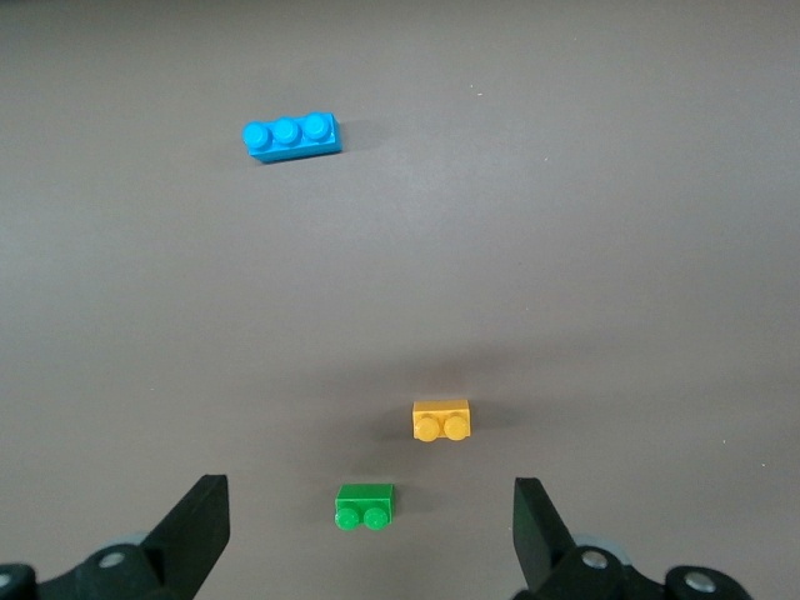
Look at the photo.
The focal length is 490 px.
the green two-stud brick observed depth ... 21.2 inches
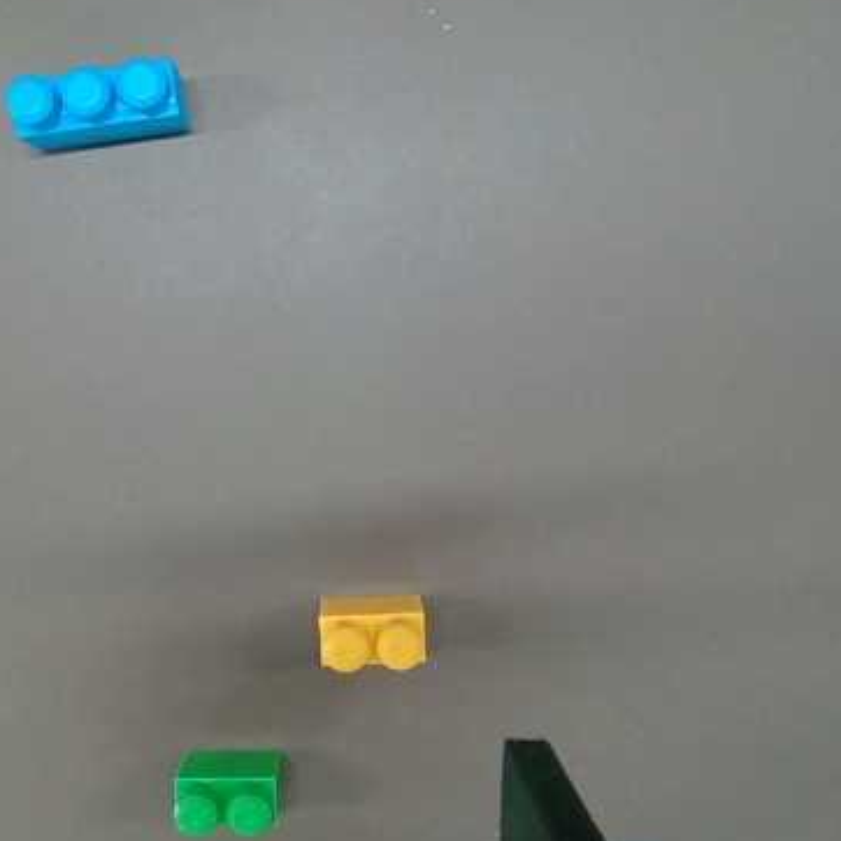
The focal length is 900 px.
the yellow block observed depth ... 21.1 inches
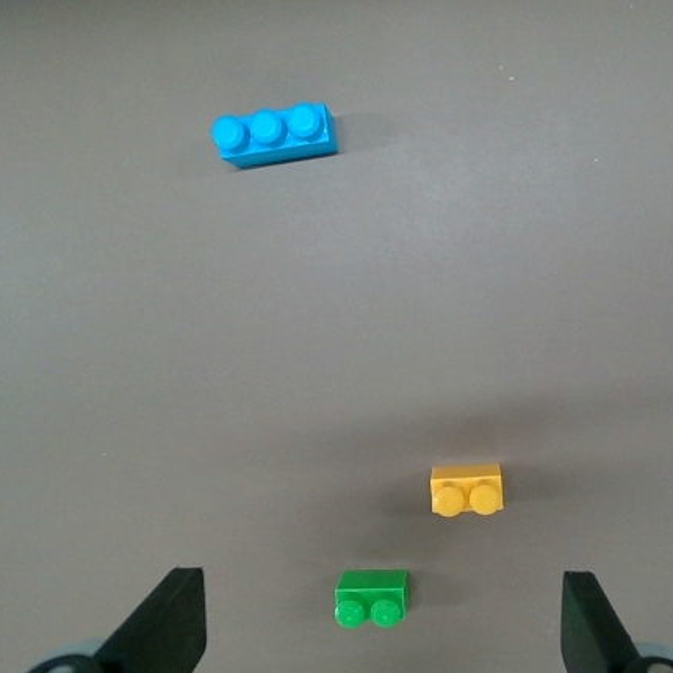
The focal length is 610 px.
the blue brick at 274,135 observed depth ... 19.2 inches
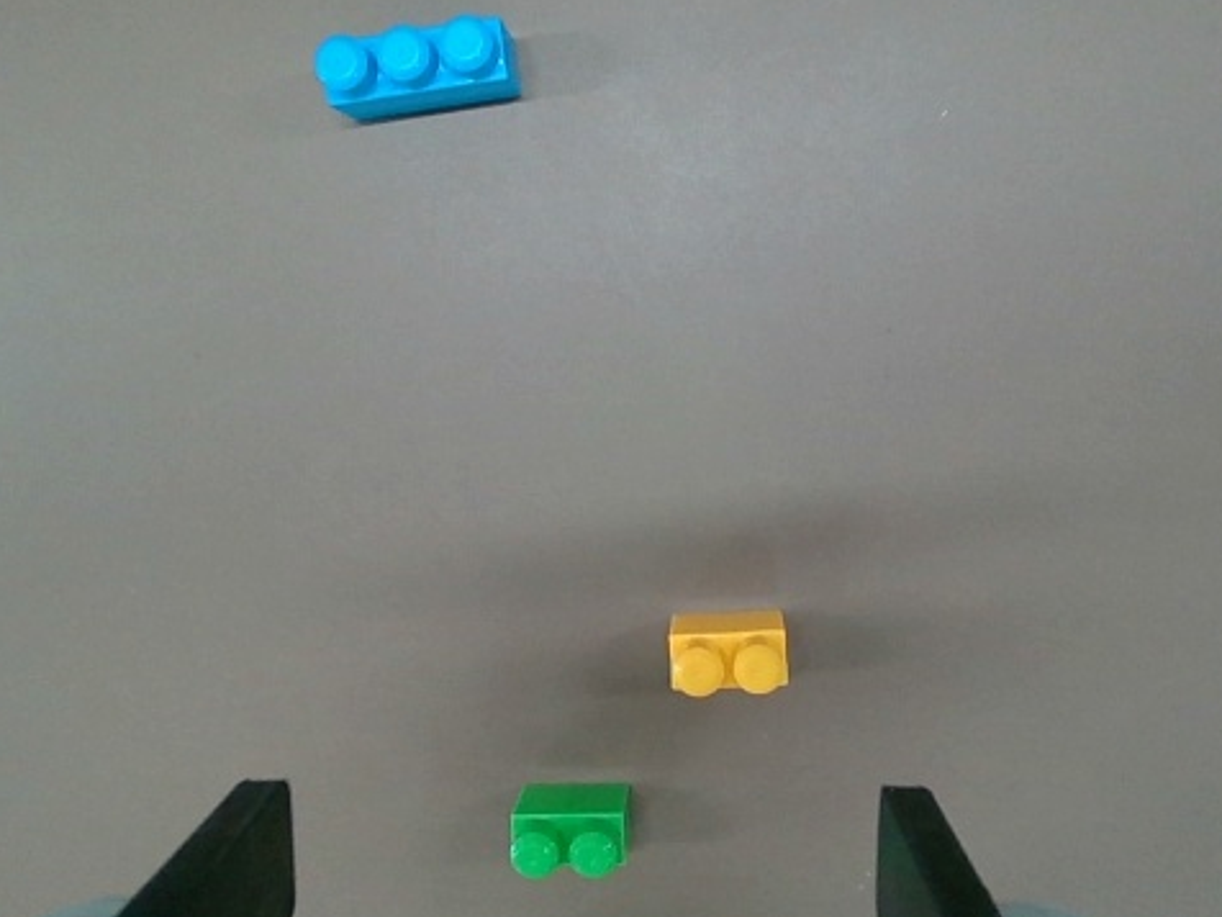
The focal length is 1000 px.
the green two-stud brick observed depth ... 21.3 inches
